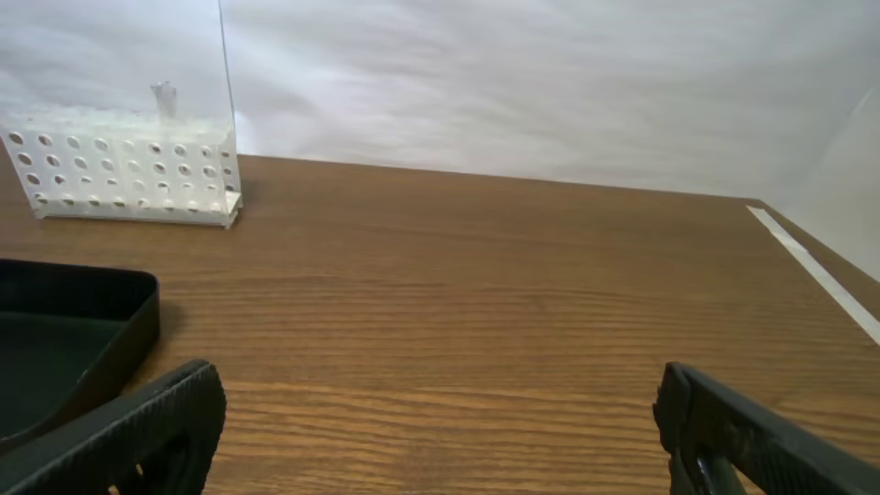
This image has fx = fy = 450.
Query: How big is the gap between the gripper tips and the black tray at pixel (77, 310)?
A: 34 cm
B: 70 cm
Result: A
